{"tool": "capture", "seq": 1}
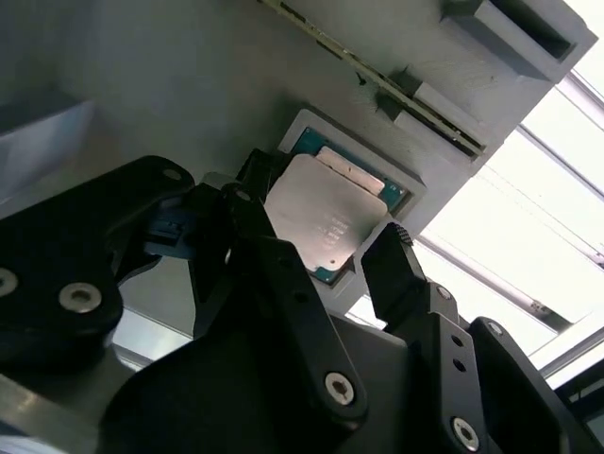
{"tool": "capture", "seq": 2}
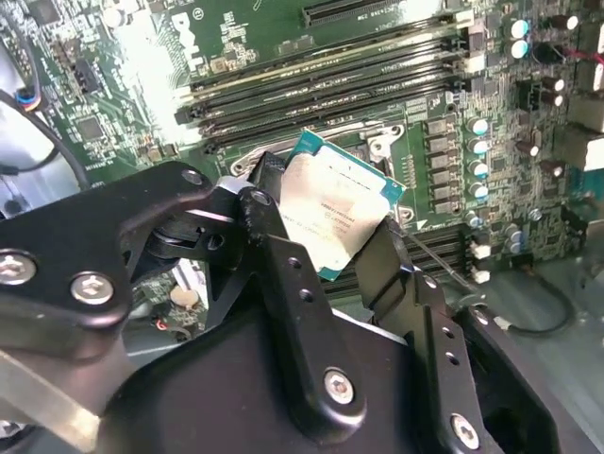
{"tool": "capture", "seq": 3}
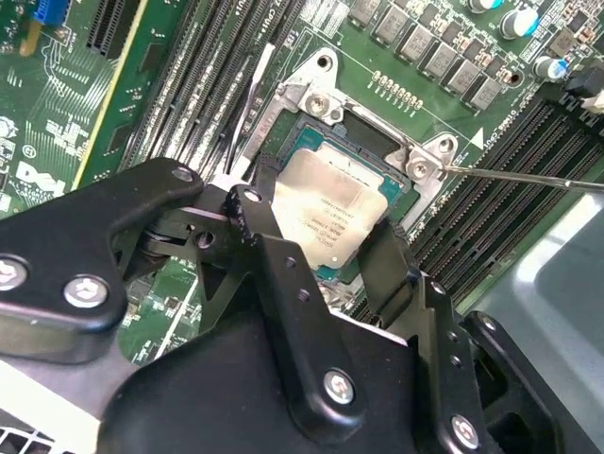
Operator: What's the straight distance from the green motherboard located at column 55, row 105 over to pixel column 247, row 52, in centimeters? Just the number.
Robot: 7.7
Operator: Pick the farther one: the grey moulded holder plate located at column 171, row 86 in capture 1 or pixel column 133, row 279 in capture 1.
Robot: pixel column 133, row 279 in capture 1
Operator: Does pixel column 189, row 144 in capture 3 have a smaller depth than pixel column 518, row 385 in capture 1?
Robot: no
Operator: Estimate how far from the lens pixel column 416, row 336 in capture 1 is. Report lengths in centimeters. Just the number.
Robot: 9.8
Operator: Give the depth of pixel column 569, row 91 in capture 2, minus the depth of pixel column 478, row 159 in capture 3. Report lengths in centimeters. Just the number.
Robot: 5.4
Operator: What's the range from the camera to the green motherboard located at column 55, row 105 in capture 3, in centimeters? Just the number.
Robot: 14.1
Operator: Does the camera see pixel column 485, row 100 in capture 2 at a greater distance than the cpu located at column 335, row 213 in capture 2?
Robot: yes
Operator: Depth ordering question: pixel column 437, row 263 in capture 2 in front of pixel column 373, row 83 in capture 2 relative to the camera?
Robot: no
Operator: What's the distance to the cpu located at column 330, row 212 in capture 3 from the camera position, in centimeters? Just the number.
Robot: 14.8
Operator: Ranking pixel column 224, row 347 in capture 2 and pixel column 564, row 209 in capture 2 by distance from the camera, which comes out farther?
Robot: pixel column 564, row 209 in capture 2
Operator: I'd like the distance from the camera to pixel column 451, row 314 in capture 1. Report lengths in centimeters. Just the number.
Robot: 11.1
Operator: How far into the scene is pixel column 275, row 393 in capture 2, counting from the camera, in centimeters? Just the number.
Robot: 6.5
